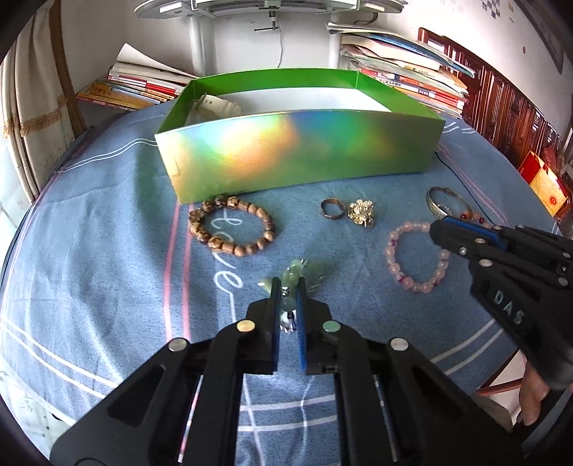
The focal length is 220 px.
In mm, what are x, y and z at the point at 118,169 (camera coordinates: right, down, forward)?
(-229, -80, 229)

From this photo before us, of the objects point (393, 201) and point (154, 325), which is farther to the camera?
point (393, 201)

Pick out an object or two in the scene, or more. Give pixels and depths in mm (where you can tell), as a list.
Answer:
- blue striped cloth [107,233]: 162 mm
- gold ornament [361,212]: 167 mm
- brown bead bracelet [231,224]
- green iridescent box [297,154]: 171 mm
- ring [332,208]

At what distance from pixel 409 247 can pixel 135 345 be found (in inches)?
8.46

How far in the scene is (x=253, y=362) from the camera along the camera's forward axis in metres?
0.063

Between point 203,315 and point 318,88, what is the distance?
35.0 centimetres

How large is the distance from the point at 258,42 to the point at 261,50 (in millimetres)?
28

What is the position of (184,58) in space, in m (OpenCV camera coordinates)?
(-0.270, -0.450, 0.409)

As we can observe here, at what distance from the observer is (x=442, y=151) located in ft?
0.856

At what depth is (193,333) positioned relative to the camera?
11.5 centimetres

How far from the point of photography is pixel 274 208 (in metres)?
0.182

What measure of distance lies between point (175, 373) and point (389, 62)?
522 mm

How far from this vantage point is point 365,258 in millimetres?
152

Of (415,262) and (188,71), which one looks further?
(188,71)

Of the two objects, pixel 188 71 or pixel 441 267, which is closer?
pixel 441 267

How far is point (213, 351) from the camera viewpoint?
0.061 meters

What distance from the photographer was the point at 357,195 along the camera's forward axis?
0.194m

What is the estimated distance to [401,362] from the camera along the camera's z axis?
0.178 ft
